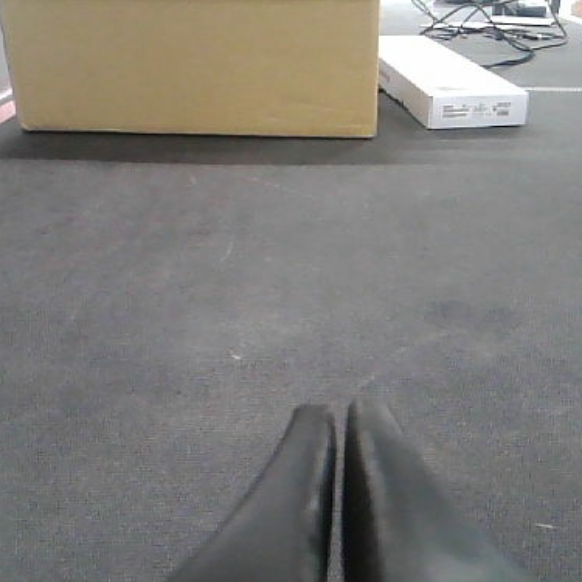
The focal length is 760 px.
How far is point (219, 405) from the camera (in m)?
0.432
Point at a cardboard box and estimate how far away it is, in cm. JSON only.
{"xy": [183, 30], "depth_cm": 91.9}
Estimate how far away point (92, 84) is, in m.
0.947
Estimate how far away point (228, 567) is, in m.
0.073
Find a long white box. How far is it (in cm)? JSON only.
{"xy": [453, 83], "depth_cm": 109.2}
